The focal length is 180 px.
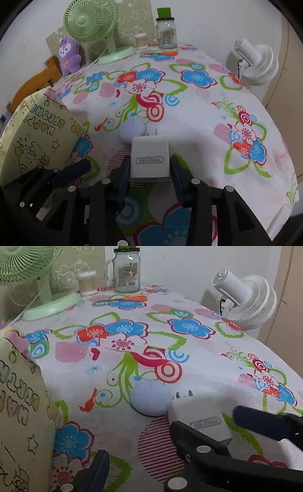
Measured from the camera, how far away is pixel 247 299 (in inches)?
24.51

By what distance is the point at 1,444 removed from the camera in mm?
56

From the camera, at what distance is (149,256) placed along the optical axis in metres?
0.566

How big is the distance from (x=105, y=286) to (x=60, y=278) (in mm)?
161

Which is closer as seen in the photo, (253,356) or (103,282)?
(253,356)

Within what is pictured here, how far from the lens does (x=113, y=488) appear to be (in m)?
0.103

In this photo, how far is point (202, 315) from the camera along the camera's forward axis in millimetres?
362

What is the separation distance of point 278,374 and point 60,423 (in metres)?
0.297

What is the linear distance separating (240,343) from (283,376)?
0.093 metres

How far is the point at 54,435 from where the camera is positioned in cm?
12.6

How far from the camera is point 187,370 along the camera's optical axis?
20.7cm

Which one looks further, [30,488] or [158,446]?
[158,446]

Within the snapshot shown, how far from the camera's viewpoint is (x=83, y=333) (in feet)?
0.903

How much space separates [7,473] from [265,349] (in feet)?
1.222

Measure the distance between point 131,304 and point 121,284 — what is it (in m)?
0.126

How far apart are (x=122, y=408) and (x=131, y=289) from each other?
41.2 cm

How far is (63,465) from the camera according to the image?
0.112 m

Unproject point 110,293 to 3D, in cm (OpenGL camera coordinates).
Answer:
(-11.6, 23.0, -48.2)

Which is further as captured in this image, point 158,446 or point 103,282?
point 103,282

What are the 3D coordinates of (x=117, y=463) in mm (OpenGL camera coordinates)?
(-26, -71, -119)

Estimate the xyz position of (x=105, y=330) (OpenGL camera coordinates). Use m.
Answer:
(-0.074, 0.067, -0.285)

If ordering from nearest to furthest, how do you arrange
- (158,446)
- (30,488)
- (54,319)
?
1. (30,488)
2. (158,446)
3. (54,319)

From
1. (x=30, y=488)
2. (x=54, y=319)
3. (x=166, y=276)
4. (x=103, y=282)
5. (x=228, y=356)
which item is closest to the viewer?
(x=30, y=488)
